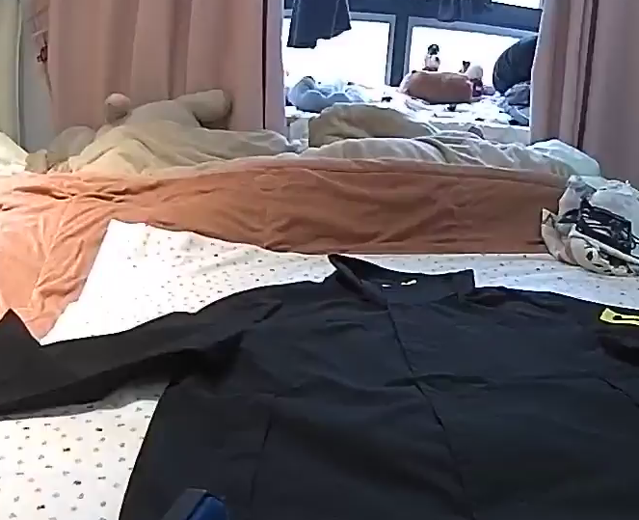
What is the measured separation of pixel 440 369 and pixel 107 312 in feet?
1.703

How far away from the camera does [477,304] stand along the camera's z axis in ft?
2.870

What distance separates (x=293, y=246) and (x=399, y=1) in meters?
2.051

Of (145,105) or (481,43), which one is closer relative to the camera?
(145,105)

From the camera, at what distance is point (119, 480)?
0.476 m

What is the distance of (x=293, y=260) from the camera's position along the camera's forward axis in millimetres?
1104

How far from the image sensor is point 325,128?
160.0 centimetres

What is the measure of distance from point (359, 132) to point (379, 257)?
1.807ft

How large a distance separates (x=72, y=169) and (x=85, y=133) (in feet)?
1.587

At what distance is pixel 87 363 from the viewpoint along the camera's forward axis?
63.3cm

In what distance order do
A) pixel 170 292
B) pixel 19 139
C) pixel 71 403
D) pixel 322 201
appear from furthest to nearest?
pixel 19 139 → pixel 322 201 → pixel 170 292 → pixel 71 403

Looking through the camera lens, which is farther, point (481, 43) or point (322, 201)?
point (481, 43)

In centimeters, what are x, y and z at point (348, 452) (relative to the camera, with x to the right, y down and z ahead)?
(2.1, 16.1, 48.3)

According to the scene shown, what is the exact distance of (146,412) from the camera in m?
0.587

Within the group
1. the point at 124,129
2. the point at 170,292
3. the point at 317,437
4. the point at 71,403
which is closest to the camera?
the point at 317,437

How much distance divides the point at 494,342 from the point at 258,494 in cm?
40.0

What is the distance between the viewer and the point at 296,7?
7.483ft

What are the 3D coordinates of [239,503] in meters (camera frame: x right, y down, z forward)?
(-0.068, 0.182, 0.427)

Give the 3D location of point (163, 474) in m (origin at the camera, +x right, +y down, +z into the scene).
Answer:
(-0.137, 0.171, 0.463)

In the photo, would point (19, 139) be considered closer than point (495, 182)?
No

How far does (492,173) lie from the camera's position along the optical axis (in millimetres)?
1288

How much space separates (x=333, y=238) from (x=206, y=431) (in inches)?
27.12

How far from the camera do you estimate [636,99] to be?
1.896 meters
